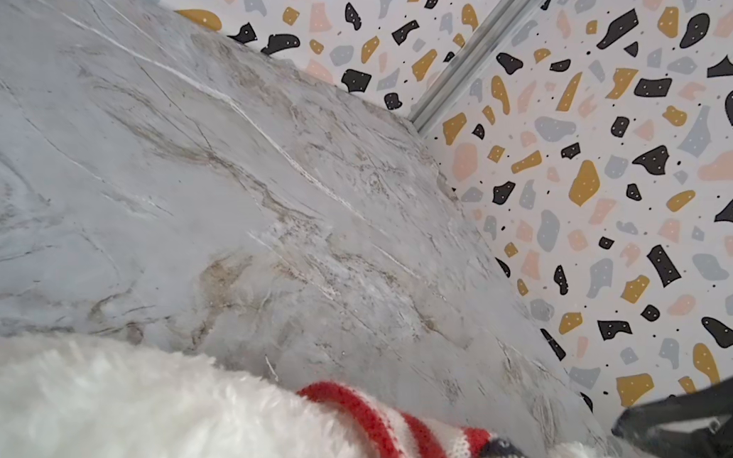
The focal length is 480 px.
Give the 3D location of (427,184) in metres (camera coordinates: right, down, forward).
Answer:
(0.091, -0.056, 0.732)

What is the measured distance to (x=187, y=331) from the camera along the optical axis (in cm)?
29.5

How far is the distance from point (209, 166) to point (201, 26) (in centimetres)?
22.2

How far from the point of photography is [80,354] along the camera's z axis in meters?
0.096

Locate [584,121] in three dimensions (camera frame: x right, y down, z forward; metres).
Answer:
(0.333, -0.146, 0.764)

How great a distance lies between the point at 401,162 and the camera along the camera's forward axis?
71.5 centimetres

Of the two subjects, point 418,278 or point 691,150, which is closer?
point 418,278

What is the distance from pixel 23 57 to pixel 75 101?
4.1 centimetres

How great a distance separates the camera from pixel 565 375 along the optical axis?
0.645m

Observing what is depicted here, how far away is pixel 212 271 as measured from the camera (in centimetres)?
34.0

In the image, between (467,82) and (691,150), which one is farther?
(467,82)

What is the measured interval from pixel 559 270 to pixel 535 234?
0.218ft

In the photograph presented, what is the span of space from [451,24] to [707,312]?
545 mm

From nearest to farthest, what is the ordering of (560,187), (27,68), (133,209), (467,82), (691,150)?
1. (133,209)
2. (27,68)
3. (691,150)
4. (560,187)
5. (467,82)

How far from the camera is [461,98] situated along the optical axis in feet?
2.912

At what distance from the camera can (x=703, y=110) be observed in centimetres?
68.1

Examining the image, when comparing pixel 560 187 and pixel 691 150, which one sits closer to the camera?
pixel 691 150

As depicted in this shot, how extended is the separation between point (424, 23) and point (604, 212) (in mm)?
383

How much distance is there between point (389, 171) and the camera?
66.6cm

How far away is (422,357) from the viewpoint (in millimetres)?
445

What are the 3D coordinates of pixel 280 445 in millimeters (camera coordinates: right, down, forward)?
(-19, 44, 99)

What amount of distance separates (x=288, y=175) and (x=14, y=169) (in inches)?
9.34

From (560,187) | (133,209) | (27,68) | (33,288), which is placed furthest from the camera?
(560,187)
